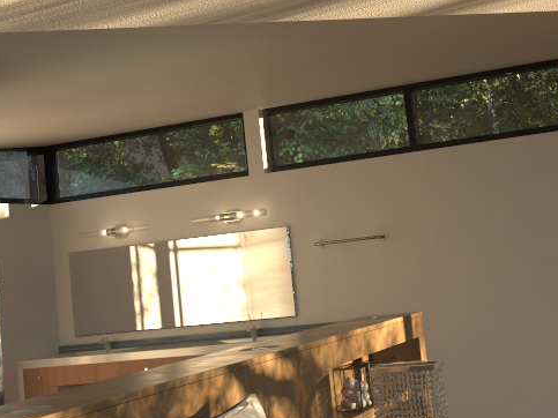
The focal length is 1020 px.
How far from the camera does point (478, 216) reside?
7044 mm

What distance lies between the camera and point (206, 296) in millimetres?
7898

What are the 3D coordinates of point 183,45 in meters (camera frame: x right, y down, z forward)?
(-0.34, -0.59, 3.69)

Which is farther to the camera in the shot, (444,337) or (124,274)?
(124,274)

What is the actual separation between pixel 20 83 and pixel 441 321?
154 inches

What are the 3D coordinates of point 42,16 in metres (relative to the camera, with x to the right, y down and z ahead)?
(-0.66, -0.54, 2.86)

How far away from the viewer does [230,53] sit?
4.11 metres

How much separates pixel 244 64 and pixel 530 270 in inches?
125

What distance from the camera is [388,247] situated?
732 cm

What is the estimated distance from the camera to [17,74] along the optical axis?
386 cm

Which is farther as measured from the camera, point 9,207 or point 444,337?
point 9,207

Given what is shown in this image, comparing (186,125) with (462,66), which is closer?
(462,66)

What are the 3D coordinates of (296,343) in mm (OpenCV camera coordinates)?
(62, 468, 3604)

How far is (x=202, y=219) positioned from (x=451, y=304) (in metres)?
2.00

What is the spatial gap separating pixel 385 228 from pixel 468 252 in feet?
2.08

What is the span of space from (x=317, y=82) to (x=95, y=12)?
3.26 meters

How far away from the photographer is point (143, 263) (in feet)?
26.7

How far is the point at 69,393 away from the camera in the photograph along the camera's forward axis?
271 centimetres

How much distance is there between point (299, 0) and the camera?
3249mm

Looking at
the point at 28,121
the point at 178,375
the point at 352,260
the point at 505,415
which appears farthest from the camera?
the point at 352,260

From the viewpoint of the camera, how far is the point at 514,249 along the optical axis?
6938 millimetres

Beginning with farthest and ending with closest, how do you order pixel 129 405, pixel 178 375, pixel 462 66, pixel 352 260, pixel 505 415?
pixel 352 260 → pixel 505 415 → pixel 462 66 → pixel 178 375 → pixel 129 405

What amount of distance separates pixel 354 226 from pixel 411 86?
3.64ft
